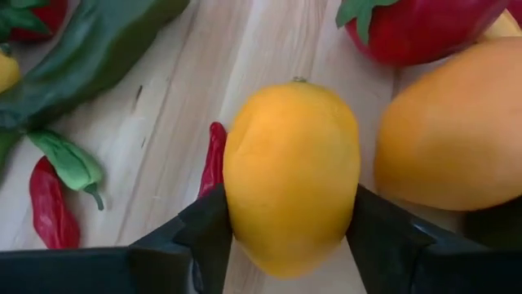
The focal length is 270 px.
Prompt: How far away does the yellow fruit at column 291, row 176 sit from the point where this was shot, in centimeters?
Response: Around 8 cm

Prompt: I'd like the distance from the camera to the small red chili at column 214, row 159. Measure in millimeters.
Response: Around 132 mm

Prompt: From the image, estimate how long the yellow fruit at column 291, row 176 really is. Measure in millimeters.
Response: Around 72 mm

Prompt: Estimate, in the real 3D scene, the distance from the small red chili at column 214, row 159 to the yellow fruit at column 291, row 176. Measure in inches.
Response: Around 2 in

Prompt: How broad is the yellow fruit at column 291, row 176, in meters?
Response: Around 0.05 m

